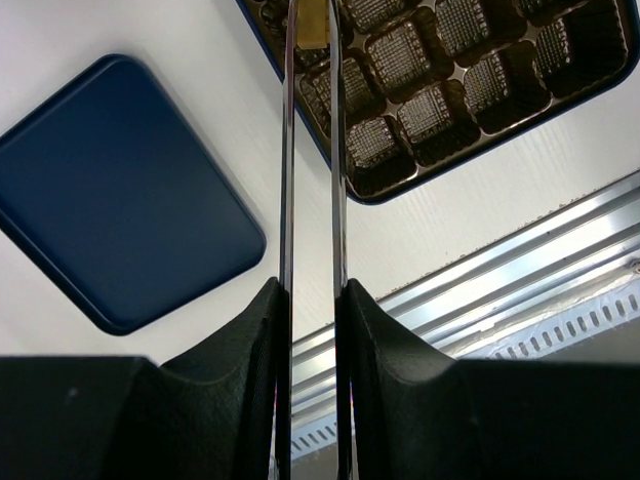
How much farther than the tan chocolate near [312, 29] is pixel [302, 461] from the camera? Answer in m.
0.313 meters
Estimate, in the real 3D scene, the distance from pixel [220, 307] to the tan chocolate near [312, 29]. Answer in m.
0.280 meters
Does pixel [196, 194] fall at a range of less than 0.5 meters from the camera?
yes
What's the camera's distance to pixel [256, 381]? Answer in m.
0.081 meters
